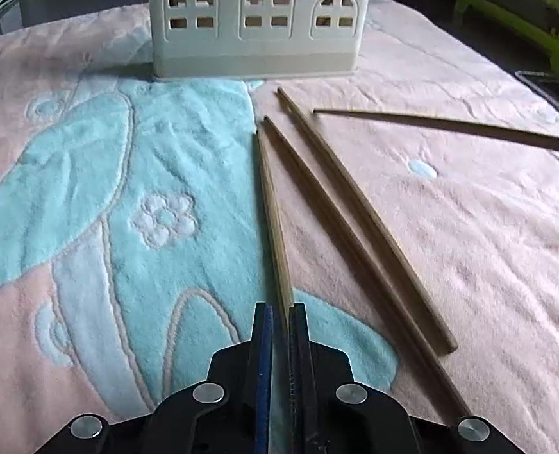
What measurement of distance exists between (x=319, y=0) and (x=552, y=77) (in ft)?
1.65

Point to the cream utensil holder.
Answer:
(256, 6)

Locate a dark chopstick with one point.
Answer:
(440, 122)

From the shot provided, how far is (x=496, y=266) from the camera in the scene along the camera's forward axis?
20.4 cm

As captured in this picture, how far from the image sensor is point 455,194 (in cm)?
24.2

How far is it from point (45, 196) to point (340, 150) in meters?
0.20

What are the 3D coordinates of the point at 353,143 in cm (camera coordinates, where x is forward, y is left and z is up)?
(27.2, -5.2, 5.9)

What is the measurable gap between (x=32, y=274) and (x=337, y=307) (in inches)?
6.09

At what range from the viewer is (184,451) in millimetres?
62

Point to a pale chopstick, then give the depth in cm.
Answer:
(273, 211), 21.6 cm

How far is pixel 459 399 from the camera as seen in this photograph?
0.15 metres

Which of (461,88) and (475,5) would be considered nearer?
(461,88)

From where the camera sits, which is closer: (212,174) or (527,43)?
(212,174)

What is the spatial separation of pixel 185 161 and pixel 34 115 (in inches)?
6.17

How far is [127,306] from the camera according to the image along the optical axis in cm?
17.1

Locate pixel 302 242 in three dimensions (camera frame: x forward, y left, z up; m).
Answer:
(0.207, -0.012, -0.008)

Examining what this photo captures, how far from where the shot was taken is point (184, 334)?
16.5cm

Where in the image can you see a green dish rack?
[554,6]

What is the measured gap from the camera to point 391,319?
178mm

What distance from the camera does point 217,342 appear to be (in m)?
0.16
